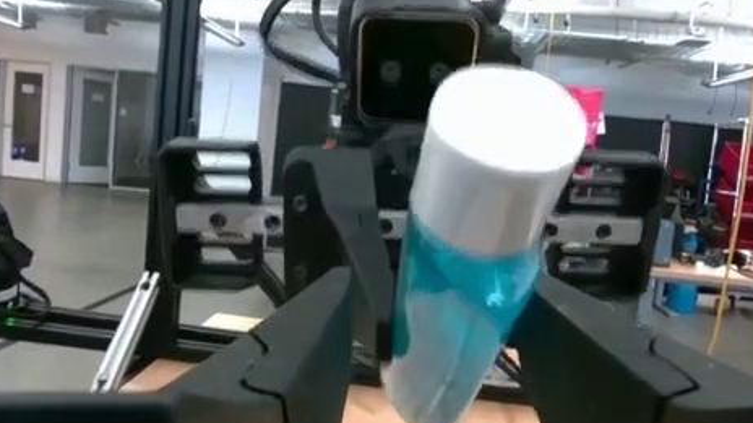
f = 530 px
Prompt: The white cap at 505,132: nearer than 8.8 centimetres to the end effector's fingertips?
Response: Yes.

